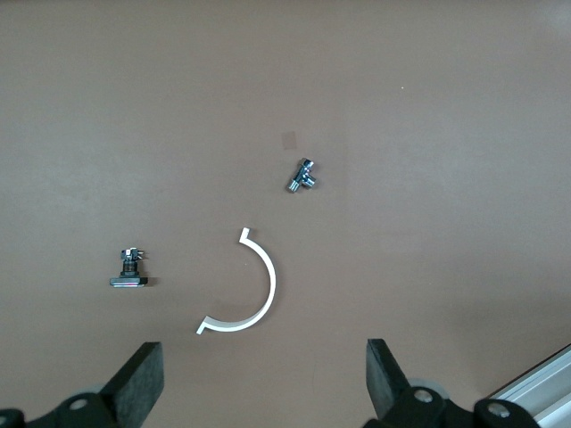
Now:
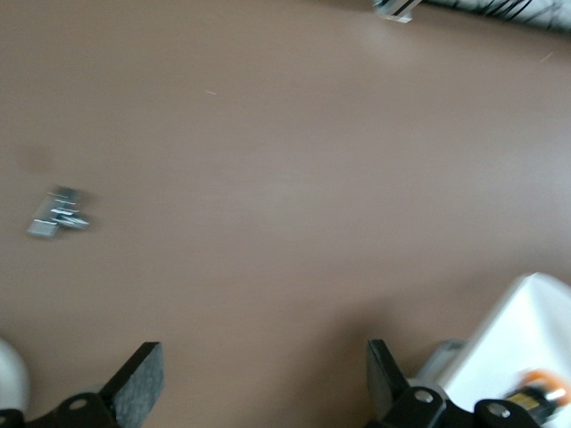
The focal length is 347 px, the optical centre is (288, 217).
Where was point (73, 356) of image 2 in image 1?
[304, 270]
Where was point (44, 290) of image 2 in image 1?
[290, 225]
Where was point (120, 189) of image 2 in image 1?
[337, 161]
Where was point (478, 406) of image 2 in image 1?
on the gripper
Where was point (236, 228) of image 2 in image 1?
[418, 193]
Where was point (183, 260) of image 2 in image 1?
[376, 214]
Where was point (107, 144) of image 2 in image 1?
[330, 129]
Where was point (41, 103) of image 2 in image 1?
[293, 104]
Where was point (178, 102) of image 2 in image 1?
[379, 97]
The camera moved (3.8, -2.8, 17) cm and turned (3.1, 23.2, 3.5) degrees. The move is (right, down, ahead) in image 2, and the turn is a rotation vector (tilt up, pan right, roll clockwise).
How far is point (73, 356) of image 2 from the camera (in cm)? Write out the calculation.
Same point in image 1: (304, 270)
Lens distortion: small
Corrected for the turn = (304, 270) rotated by (-3.1, -23.2, -3.5) degrees = (162, 297)
Disparity in x = 162 − 73 = 89 px
Pixels from centre = 162 − 288 = -126 px
Depth = (focal length × move right − pixels from centre × move ahead) / disparity = (347 × 3.8 − (-126) × 17) / 89 = (1318.6 − (-2142)) / 89 = 3460.6 / 89 = 38.9 cm
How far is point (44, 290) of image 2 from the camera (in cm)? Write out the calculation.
Same point in image 1: (290, 225)
Lens distortion: small
Corrected for the turn = (290, 225) rotated by (-3.1, -23.2, -3.5) degrees = (143, 250)
Disparity in x = 143 − 44 = 99 px
Pixels from centre = 143 − 288 = -145 px
Depth = (focal length × move right − pixels from centre × move ahead) / disparity = (347 × 3.8 − (-145) × 17) / 99 = (1318.6 − (-2465)) / 99 = 3783.6 / 99 = 38.2 cm
